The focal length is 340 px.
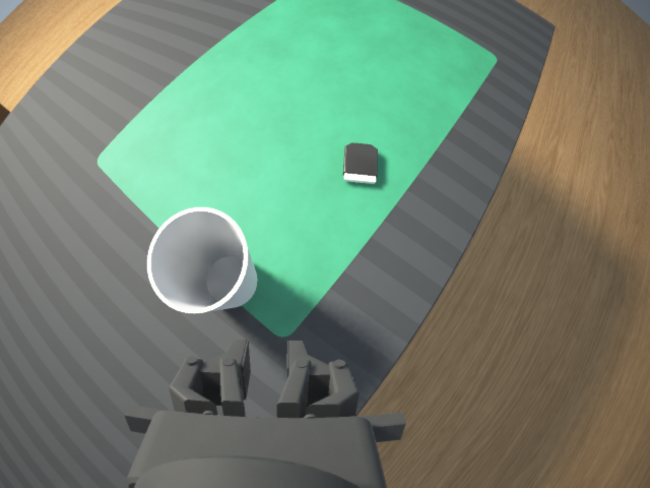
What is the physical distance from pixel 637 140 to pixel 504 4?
6.761ft

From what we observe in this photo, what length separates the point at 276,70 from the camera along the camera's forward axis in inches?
15.99

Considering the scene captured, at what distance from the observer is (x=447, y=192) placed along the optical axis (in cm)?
36.5

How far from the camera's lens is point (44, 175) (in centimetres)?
36.5

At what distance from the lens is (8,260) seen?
0.330 m

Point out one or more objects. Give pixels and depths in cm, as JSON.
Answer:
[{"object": "plug", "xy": [361, 163], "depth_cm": 35.9}, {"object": "cup", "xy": [201, 262], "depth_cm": 31.2}]

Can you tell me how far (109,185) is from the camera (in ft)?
1.183

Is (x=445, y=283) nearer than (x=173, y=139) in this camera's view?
Yes

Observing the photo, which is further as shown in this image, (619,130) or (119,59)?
(619,130)

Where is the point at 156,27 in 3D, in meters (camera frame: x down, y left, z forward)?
(-0.369, 0.275, 0.438)

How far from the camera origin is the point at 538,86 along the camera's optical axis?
1554 millimetres

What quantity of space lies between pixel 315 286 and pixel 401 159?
0.573 feet

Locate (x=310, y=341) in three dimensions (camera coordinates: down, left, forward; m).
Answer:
(0.095, 0.013, 0.321)

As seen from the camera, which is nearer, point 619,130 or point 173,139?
point 173,139

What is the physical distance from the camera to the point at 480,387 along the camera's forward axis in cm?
115.5

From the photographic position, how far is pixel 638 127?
5.071ft

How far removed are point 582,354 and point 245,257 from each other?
1646 mm

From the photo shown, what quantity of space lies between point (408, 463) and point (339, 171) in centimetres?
119.8
